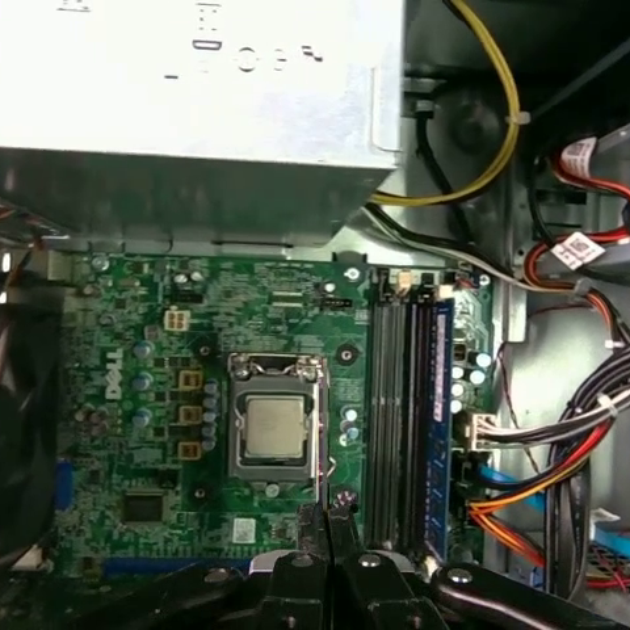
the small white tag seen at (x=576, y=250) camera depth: 21.3cm
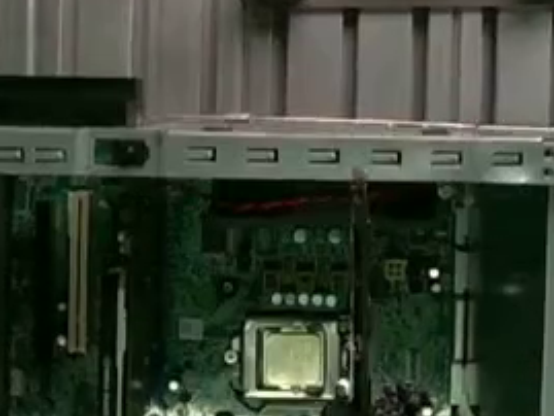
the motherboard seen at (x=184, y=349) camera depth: 45.0cm
